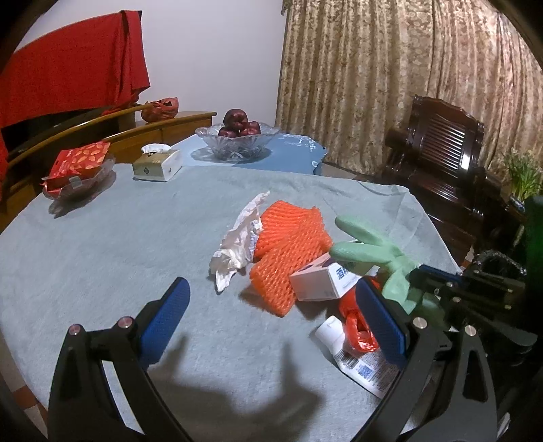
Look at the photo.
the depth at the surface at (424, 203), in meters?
It's about 1.025 m away.

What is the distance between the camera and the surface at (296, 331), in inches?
That's 7.6 in.

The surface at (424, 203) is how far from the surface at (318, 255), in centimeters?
That's roughly 117.3 cm.

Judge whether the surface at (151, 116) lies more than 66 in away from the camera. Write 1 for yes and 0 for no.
0

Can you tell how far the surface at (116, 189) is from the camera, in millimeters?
That's 434 mm.

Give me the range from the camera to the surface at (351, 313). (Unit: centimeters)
Close to 17.5 cm.

